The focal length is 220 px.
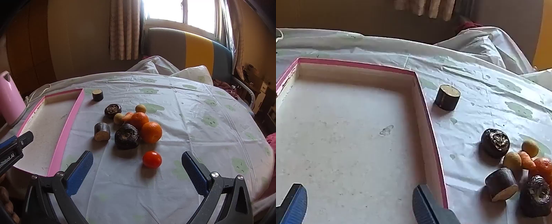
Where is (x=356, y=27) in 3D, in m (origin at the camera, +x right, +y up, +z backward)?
(-0.343, 0.550, -1.295)

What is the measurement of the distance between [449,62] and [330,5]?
1.11 m

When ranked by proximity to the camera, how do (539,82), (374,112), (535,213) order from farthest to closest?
(539,82), (374,112), (535,213)

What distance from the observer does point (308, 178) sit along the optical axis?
17.9cm

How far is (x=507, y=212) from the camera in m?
0.21

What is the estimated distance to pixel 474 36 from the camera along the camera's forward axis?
79.9 centimetres

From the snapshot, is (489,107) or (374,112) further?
(489,107)

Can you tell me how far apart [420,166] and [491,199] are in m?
0.09

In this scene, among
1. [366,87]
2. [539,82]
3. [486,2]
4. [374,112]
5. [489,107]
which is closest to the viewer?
[374,112]

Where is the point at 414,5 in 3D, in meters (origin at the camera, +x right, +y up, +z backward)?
(0.029, 0.542, -1.034)

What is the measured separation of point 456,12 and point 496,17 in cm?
25.3

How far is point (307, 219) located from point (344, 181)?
52 mm

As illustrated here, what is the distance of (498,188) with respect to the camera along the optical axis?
8.32 inches

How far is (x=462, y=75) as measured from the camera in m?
0.44

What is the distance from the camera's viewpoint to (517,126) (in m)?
0.35

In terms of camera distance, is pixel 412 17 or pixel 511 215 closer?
pixel 511 215

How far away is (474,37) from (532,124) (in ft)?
1.69

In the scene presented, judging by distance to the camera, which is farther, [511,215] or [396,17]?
[396,17]

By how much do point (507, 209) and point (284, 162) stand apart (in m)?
0.24

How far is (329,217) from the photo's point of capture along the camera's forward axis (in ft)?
0.51

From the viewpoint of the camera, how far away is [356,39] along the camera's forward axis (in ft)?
1.44

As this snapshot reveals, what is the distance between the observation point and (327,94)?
288mm

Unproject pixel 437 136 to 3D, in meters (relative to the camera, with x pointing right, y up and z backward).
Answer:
(0.030, -0.031, -0.282)
